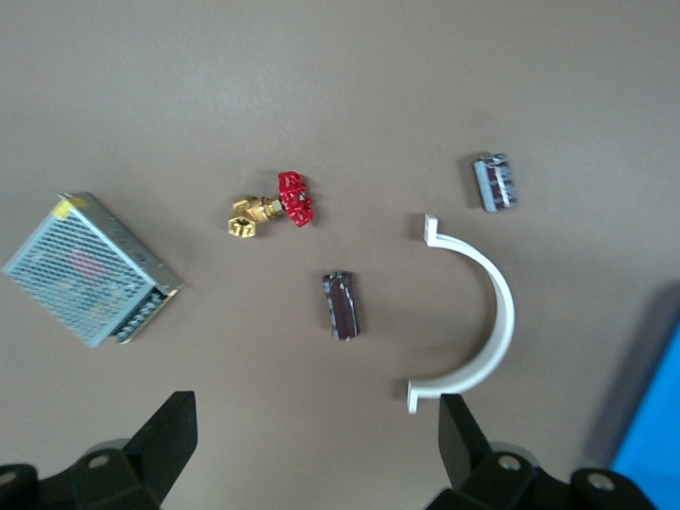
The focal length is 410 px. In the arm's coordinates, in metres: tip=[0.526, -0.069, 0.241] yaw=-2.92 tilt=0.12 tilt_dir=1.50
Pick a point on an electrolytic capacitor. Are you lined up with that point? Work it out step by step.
Electrolytic capacitor: pixel (343, 304)
Going straight down, the gripper lands at: (341, 273)
Gap right in the image ≈ 0.002 m
Gap up in the image ≈ -0.028 m
Image right, in the arm's axes = (cos(yaw), sin(yaw)) = (cos(-2.92), sin(-2.92)) = (-0.976, -0.220)
Image up, in the arm's axes = (-sin(yaw), cos(yaw)) = (0.220, -0.976)
Move = gap right × image right + gap up × image up = 0.002 × (-0.976, -0.220) + (-0.028) × (0.220, -0.976) = (-0.008, 0.027) m
New position = tip + move = (0.526, -0.069) + (-0.008, 0.027) = (0.518, -0.042) m
Length of the move = √((-0.008)² + 0.027²) = 0.028 m
Lined up (within 0.02 m)? 0.028 ≥ 0.02, so no
